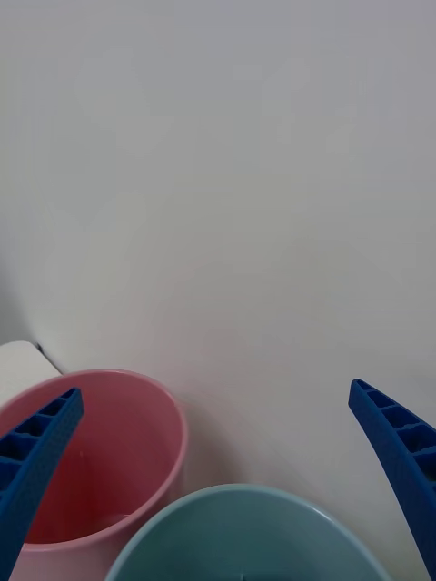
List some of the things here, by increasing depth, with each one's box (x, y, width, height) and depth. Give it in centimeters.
teal plastic cup: [106, 485, 285, 96]; 25.5 cm
pink plastic cup: [0, 370, 188, 211]; 38.5 cm

